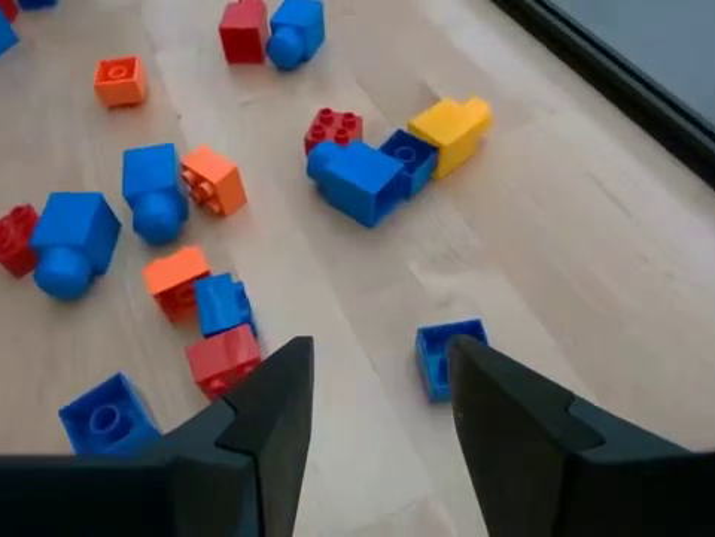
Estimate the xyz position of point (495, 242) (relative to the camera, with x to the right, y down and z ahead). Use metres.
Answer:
(0.083, -0.016, 0.296)

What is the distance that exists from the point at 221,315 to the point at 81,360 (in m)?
0.089

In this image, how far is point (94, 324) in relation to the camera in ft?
0.864

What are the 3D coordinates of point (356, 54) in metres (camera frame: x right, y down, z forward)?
(-0.001, -0.178, 0.403)

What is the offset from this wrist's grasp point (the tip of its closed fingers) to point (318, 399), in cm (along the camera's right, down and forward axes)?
(-2.5, 4.7, 13.2)

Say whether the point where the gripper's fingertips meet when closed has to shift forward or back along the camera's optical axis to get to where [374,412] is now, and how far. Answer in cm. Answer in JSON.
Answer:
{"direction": "forward", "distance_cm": 12.9}

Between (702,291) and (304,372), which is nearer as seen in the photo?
(304,372)

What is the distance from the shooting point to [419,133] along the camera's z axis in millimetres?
309

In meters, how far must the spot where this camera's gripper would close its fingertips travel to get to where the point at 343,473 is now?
0.136

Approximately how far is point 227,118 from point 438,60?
7.00 inches

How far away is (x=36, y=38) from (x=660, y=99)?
514 millimetres

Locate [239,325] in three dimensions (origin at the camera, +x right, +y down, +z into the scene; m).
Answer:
(-0.057, 0.028, 0.229)

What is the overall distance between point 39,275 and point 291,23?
259 millimetres

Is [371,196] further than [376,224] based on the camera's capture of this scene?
No

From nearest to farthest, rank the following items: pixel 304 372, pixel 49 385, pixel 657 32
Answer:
pixel 304 372 → pixel 49 385 → pixel 657 32

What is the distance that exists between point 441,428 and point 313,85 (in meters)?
0.276

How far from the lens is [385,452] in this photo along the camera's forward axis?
228mm

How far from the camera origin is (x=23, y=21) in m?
0.436

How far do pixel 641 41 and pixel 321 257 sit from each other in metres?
2.187

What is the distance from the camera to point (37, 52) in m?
0.407

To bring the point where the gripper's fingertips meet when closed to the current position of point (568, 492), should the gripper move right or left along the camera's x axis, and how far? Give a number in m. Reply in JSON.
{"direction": "right", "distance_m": 0.021}

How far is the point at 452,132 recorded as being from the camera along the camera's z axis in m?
0.306

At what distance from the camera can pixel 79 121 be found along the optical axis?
35.8 cm

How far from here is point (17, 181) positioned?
32.4 cm

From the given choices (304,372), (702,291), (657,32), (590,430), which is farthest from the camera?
(657,32)

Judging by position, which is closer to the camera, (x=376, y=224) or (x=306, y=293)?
(x=306, y=293)

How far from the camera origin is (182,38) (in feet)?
1.374
